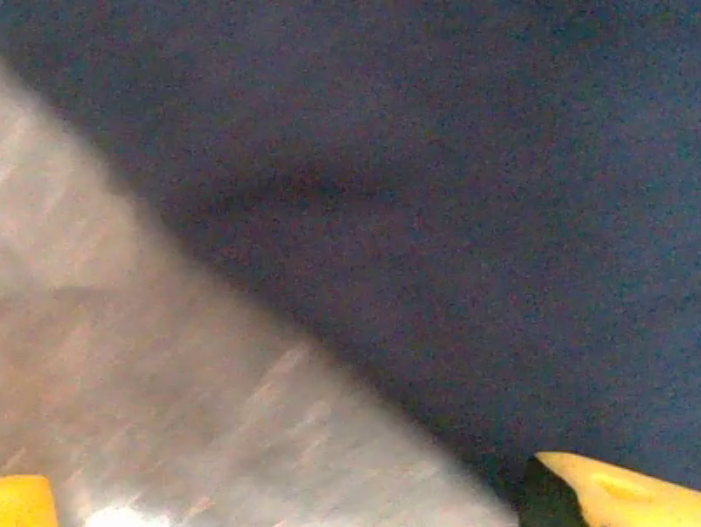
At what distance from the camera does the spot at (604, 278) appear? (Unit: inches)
4.4 inches
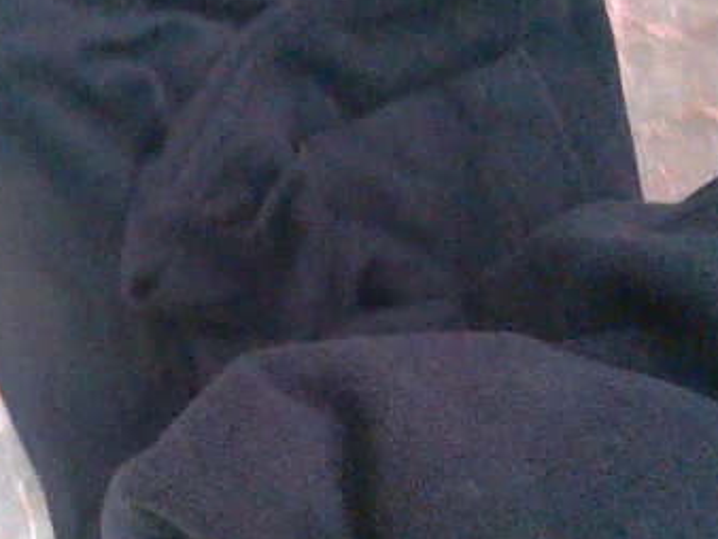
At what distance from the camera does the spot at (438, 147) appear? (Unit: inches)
10.1 inches
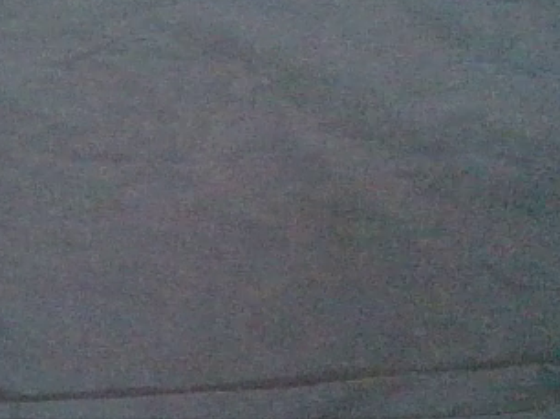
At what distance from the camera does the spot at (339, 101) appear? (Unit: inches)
11.9 inches
